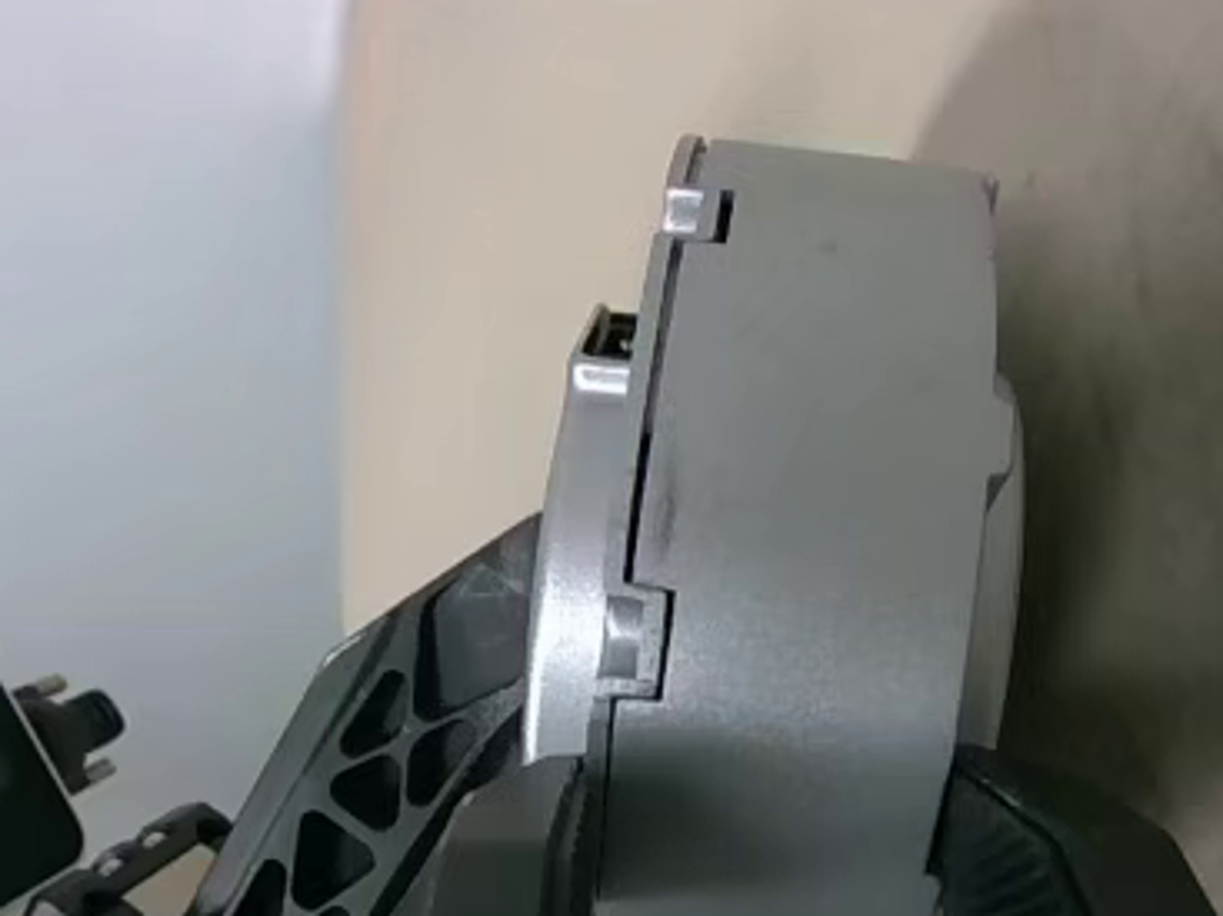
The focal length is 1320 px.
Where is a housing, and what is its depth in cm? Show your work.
Location: (811, 617)
Edges: (533, 592), (1009, 651)
Size in the image = sqrt((1009 - 533)^2 + (651 - 592)^2) = 480 px
Physical size ≈ 3.4 cm
Depth = focal length * physical size / size in the image = 1320 * 3.4 / 480 = 9.3 cm
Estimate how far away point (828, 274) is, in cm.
9.9
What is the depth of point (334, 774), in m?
0.14
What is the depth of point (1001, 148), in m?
0.14
